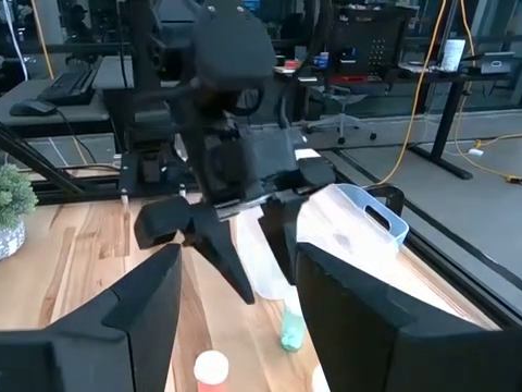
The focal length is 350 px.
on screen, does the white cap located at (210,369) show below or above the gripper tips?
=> below
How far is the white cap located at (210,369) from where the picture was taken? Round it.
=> ~26 cm
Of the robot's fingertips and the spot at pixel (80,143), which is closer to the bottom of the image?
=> the robot's fingertips
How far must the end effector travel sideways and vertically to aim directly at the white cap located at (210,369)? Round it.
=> 1 cm to the left; 16 cm down
